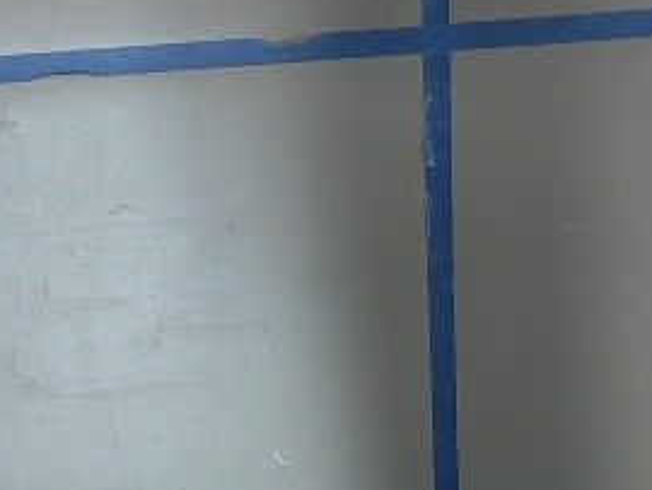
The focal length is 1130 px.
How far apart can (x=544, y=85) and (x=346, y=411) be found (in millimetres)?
143

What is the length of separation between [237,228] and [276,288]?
2.8 cm

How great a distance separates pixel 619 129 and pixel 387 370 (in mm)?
123

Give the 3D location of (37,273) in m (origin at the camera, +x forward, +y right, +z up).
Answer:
(0.416, -0.107, -0.011)

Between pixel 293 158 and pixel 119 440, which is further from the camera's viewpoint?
pixel 119 440

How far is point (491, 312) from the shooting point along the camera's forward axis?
16.94 inches

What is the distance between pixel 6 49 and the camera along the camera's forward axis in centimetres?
39.2

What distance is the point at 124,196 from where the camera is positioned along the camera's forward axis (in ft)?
1.34

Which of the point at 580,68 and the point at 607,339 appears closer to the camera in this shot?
the point at 580,68

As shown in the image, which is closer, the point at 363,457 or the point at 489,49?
the point at 489,49

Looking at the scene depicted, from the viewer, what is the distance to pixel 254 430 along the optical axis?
44.0 centimetres

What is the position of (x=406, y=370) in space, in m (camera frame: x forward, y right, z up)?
(0.435, 0.031, -0.048)

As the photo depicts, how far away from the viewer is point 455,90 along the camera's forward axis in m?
0.41

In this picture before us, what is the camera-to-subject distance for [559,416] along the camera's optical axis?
0.44 meters

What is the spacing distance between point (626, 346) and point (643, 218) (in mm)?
51

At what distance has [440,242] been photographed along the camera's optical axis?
42.1cm

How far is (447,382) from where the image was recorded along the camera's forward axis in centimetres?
43.8

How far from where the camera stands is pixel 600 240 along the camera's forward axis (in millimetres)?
424

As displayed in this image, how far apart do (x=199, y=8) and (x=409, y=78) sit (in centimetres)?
7.8

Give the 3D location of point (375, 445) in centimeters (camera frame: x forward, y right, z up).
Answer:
(44.4, 1.9, -7.9)

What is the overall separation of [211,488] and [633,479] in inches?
6.59
